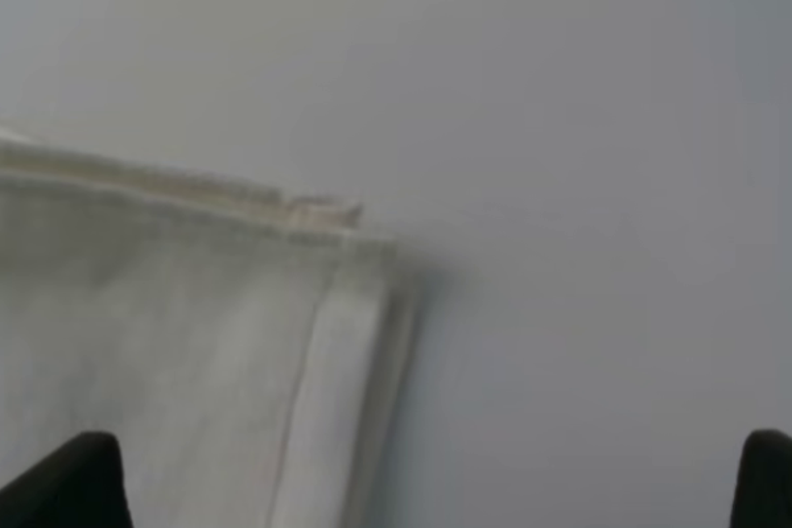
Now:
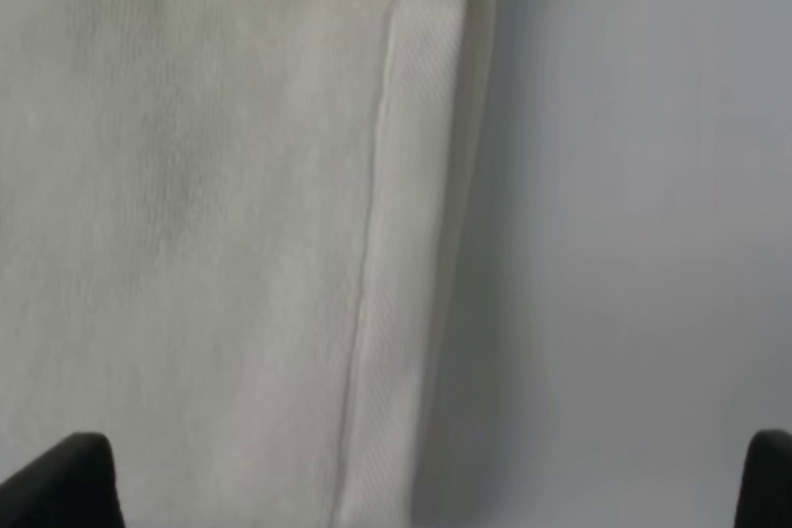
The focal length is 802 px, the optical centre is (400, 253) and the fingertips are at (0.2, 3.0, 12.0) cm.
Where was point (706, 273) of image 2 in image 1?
out of view
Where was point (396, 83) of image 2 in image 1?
[318, 368]
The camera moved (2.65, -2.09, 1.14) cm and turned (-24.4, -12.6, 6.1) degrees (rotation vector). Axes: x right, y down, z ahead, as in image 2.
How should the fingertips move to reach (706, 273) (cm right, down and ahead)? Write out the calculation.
Same point in image 1: out of view, so can't triangulate
Depth by eye ≈ 22.2 cm
Right of the camera = (x − centre x) × depth ÷ focal length = (706 − 400) × 22.2 ÷ 802 = 8.5 cm
Down from the camera = (y − centre y) × depth ÷ focal length = (273 − 253) × 22.2 ÷ 802 = 0.6 cm
Offset = (right, down, depth) − fingertips = (8.5, 0.6, 22.2) − (0.2, 3.0, 12.0) = (8.3, -2.4, 10.2) cm
Between the fingers? no
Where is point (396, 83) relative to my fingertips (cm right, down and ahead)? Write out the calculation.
Same point in image 1: (318, 368)
Lens distortion: small
Without the rotation = (318, 368) rotated by (24.4, 12.6, -6.1) degrees = (492, 17)
Disparity in x = 492 − 396 = 96 px
Pixels from centre = 492 − 400 = 92 px
Depth = (focal length × move right − pixels from centre × move ahead) ÷ disparity = (802 × 2.65 − 92 × 1.14) ÷ 96 = (2125.3 − 104.88) ÷ 96 = 2020.42 ÷ 96 = 21.0 cm
Right of the camera = (x − centre x) × depth ÷ focal length = (396 − 400) × 21.0 ÷ 802 = -0.1 cm
Down from the camera = (y − centre y) × depth ÷ focal length = (83 − 253) × 21.0 ÷ 802 = -4.5 cm
Offset = (right, down, depth) − fingertips = (-0.1, -4.5, 21.0) − (0.2, 3.0, 12.0) = (-0.3, -7.5, 9.0) cm
Between the fingers? no
